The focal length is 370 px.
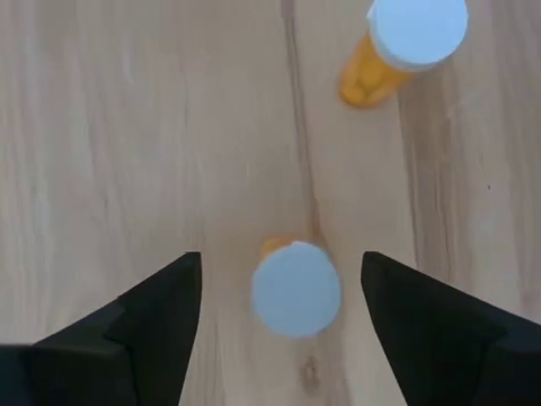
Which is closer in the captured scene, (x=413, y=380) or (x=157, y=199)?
(x=413, y=380)

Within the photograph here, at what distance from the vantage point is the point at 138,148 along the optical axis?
16.3cm

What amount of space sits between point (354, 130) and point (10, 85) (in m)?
0.159

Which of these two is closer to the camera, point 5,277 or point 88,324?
point 88,324

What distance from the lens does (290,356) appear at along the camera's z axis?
0.543 feet

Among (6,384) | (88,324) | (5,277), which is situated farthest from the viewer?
(5,277)

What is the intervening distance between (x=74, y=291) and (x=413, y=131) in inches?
6.70

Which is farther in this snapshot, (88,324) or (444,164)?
(444,164)

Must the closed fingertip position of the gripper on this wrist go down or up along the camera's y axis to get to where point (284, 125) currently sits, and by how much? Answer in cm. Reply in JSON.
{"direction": "up", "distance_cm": 5.5}

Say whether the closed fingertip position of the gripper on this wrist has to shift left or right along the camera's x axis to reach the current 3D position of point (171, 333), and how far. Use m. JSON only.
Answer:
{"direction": "left", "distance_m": 0.025}

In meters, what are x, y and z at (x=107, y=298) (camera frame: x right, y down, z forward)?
(-0.075, 0.044, 0.162)

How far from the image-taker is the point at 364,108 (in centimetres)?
16.6

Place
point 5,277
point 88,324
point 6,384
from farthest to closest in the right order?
point 5,277 → point 88,324 → point 6,384

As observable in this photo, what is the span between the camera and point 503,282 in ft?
0.555

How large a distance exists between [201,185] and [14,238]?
90mm

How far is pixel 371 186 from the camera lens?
6.57 inches

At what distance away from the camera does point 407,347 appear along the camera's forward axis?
0.083 meters

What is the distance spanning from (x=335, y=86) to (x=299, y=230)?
6.7 cm

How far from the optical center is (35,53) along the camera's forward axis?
0.528 ft

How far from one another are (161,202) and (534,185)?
0.169m

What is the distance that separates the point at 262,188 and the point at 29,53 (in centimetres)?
12.3

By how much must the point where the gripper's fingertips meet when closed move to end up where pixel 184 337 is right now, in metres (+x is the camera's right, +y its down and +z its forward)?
(-0.025, 0.012, -0.023)

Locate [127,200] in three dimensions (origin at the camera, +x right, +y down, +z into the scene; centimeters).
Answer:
(-6.5, -0.1, 16.3)

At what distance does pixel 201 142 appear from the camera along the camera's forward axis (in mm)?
164

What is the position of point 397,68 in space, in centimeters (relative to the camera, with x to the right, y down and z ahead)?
(3.8, -4.0, 11.1)

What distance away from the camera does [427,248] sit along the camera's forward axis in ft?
0.551

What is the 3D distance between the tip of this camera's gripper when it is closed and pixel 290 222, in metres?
0.057
